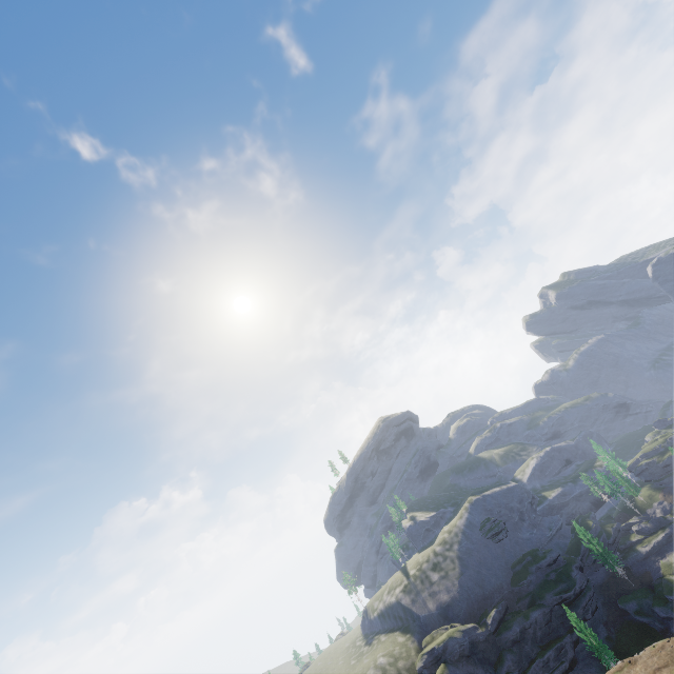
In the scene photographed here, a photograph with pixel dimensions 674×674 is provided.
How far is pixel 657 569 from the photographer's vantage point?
74.9m

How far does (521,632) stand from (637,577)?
99.2 feet

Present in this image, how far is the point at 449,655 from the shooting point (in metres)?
69.9

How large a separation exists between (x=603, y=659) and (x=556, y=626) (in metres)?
13.0

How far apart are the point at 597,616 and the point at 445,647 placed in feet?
119

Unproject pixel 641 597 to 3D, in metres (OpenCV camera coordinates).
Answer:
(65.02, 55.59, 71.88)

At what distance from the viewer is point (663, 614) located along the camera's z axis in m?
66.9

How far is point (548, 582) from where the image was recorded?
258 ft

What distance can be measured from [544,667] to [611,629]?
1826 cm

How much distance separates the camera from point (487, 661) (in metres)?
70.6

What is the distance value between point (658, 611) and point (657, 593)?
153 inches

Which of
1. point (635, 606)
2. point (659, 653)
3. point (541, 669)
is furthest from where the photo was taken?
point (635, 606)

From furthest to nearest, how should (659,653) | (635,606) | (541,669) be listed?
(635,606) > (541,669) > (659,653)

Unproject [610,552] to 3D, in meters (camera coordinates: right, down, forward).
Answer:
(62.70, 49.41, 77.31)

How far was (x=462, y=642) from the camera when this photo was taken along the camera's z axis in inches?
2785

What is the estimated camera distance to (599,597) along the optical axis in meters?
78.6

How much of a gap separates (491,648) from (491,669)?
3465 millimetres

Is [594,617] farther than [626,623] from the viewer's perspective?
Yes

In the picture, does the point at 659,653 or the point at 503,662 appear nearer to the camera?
the point at 659,653

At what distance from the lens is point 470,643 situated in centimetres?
7112

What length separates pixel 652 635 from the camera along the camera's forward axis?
67375 millimetres

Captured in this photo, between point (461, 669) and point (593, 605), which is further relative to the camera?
point (593, 605)

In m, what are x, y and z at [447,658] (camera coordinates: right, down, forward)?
(22.76, 66.53, 69.69)
